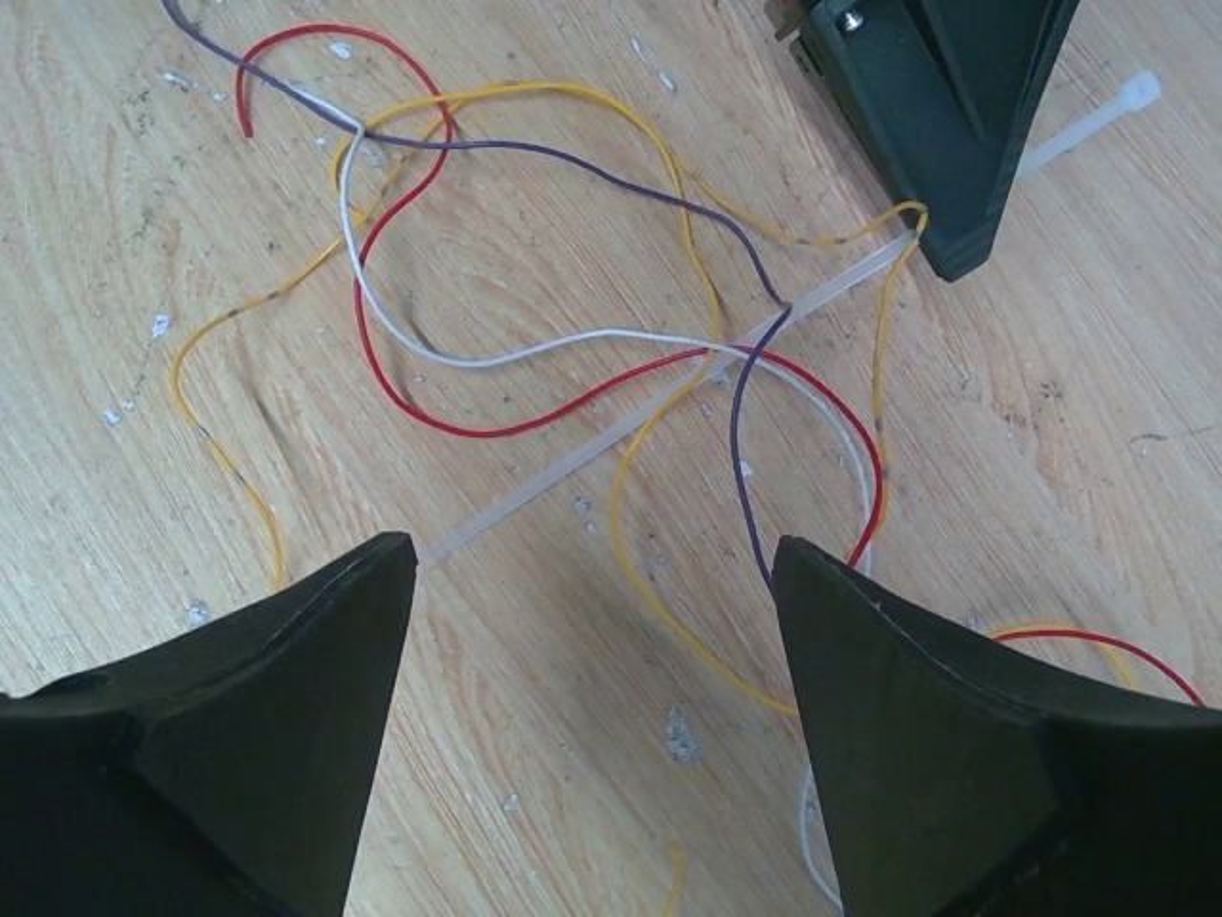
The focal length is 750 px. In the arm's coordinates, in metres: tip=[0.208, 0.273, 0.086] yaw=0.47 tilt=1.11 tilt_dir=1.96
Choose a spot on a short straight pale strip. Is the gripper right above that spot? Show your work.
Short straight pale strip: at (1138, 90)
Going straight down, the gripper lands at: (557, 583)
Error right in the image ~ 0.240 m
Error up in the image ~ 0.205 m
Image right, in the arm's axes = (cos(yaw), sin(yaw)) = (cos(0.47), sin(0.47)) = (0.892, 0.453)
Image up, in the arm's axes = (-sin(yaw), cos(yaw)) = (-0.453, 0.892)
Move = error right * image right + error up * image up = 0.240 * (0.892, 0.453) + 0.205 * (-0.453, 0.892) = (0.121, 0.292) m
Goal = tip + move = (0.208, 0.273) + (0.121, 0.292) = (0.329, 0.565) m
Distance to move = sqrt(0.121**2 + 0.292**2) = 0.316 m
Lined up (within 0.02 m)? 0.316 >= 0.02, so no
